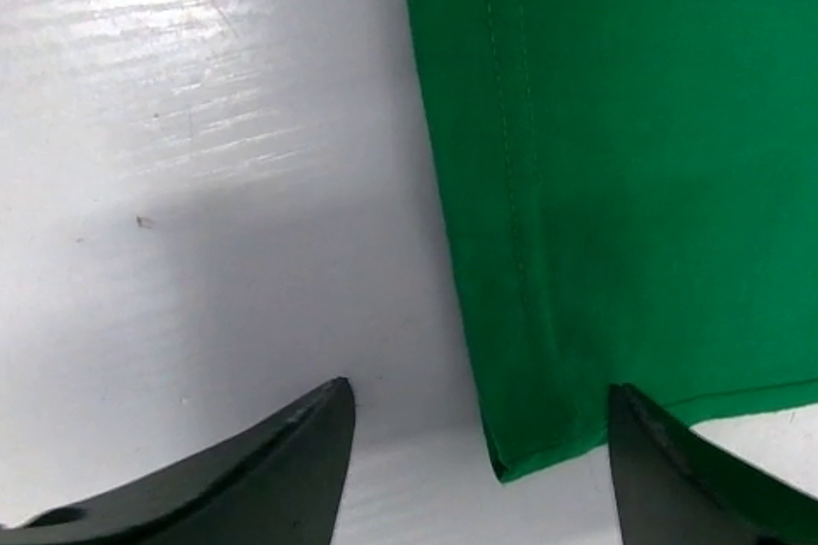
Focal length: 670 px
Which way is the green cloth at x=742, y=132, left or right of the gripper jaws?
right
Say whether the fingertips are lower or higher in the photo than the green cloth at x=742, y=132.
lower
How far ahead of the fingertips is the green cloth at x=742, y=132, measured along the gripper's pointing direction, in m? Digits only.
0.042
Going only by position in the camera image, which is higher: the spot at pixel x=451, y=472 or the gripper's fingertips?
the gripper's fingertips
